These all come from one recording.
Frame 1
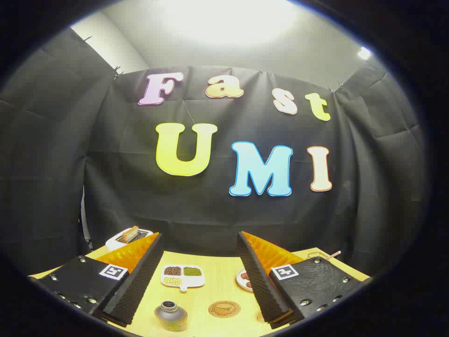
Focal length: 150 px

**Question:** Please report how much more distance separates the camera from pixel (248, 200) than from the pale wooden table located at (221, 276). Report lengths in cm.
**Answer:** 30.0 cm

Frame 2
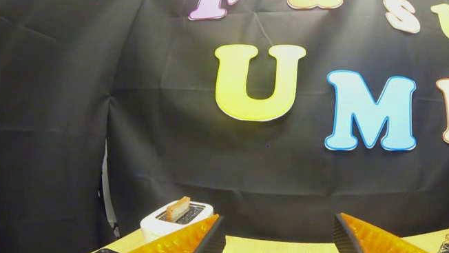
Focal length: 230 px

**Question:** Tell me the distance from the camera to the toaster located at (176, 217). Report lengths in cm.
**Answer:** 46.9 cm

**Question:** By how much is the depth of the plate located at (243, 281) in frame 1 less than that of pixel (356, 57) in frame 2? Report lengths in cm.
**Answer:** 26.2 cm

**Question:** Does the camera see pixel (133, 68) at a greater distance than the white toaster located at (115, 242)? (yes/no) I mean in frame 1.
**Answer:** yes

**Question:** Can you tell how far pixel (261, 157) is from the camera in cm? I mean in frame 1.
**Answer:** 74.9 cm

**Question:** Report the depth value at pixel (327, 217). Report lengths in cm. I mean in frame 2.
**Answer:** 60.9 cm

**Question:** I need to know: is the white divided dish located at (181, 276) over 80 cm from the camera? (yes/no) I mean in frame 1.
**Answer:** no

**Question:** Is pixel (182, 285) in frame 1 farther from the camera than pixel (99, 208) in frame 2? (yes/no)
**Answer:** no

